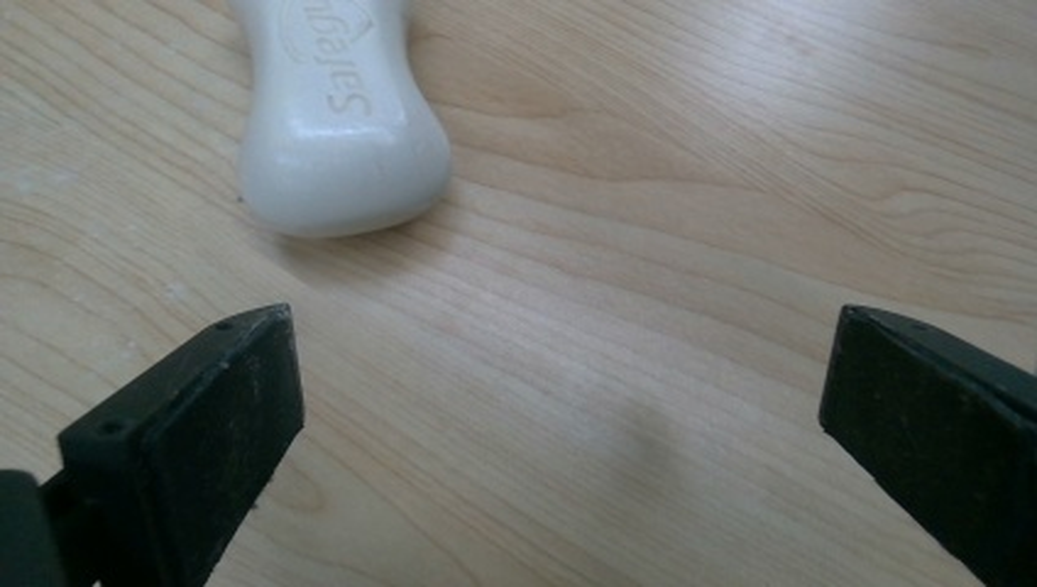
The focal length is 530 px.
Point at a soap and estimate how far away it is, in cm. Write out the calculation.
Position in the image: (336, 116)
Opposite edges: (247, 120), (432, 110)
Apparent size = √((432 − 247)² + (120 − 110)²) = 185 px
Actual size ≈ 4.4 cm
Depth = focal length × actual size ÷ apparent size = 530 × 4.4 ÷ 185 = 12.6 cm
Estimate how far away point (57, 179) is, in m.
0.145
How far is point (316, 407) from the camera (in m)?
0.130
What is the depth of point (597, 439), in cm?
13.2
